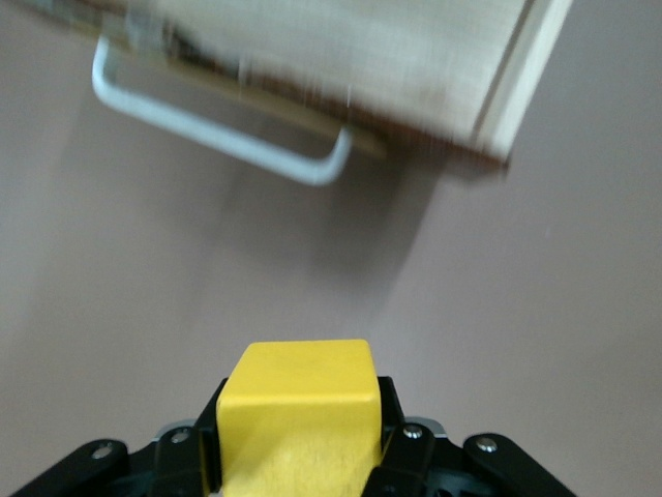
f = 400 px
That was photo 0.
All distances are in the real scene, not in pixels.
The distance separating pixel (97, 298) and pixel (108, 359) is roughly 6.0 centimetres.
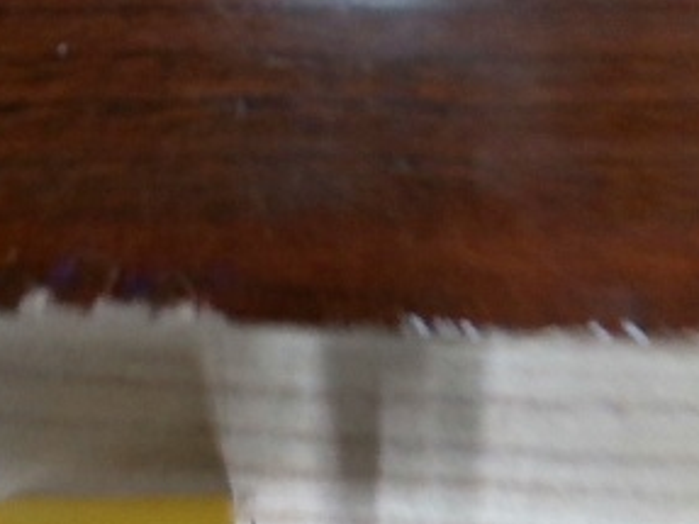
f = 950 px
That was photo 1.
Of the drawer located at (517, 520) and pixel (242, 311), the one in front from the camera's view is pixel (242, 311).
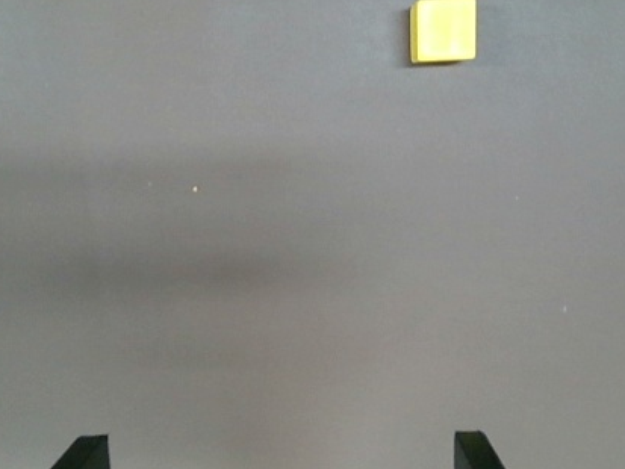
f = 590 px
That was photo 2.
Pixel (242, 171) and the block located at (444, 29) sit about 22.4 centimetres from each other.
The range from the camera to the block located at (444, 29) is 48.6 centimetres.
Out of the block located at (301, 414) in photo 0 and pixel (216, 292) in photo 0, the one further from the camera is pixel (216, 292) in photo 0.
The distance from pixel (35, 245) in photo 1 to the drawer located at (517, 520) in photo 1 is 12.7 centimetres.
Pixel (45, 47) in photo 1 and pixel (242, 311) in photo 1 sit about 3.6 centimetres from each other.
